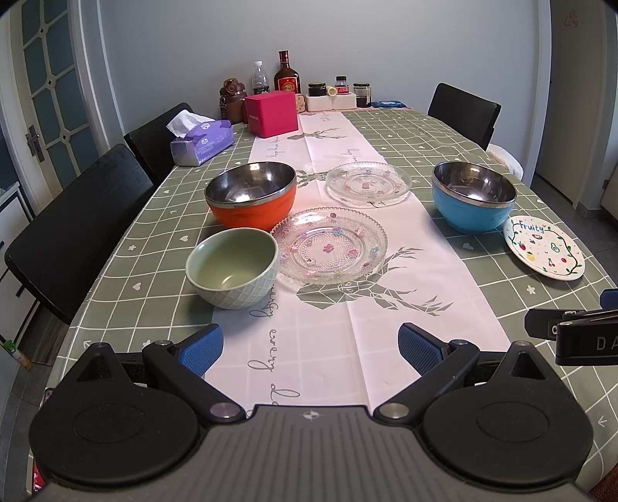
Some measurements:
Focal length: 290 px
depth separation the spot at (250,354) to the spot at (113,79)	23.8 inches
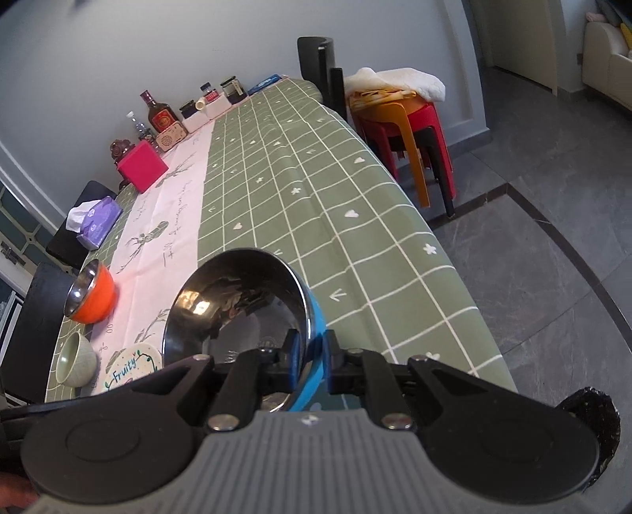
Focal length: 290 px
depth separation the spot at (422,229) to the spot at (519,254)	25.3 inches
